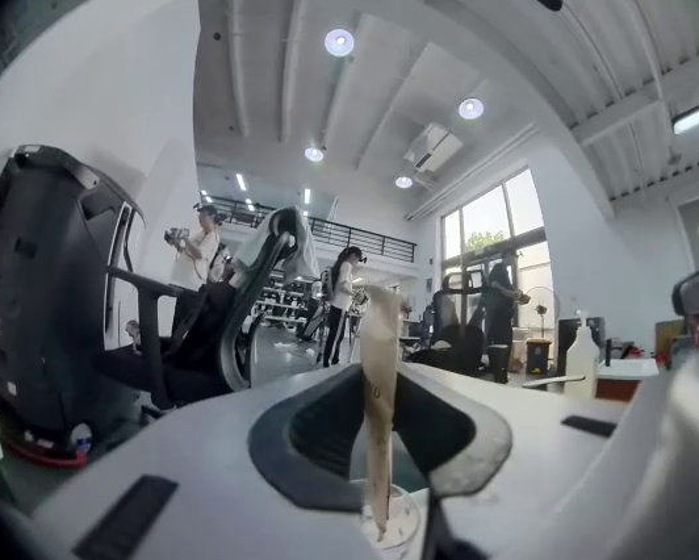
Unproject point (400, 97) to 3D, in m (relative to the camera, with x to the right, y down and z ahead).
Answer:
(1.142, -4.486, 3.633)

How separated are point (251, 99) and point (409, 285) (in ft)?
25.37

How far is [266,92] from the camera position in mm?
4062

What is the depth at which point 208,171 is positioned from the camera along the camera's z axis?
578.6 centimetres

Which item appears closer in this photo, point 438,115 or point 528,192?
point 528,192

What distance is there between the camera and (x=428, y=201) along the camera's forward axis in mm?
5555

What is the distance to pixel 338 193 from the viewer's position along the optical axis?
649.0cm

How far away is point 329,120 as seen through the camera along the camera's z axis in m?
4.69

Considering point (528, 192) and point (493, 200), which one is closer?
point (528, 192)

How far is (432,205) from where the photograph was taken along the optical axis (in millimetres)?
5645

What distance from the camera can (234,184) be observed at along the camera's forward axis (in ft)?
20.99

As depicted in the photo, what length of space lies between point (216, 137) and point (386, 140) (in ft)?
18.43

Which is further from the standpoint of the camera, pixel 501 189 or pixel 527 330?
pixel 501 189

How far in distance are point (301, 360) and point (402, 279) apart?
4.82 m

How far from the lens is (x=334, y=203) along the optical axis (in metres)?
6.58

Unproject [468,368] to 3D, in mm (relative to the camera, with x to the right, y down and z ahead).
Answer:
(686, 541, 1005)

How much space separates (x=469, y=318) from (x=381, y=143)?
233.02 inches
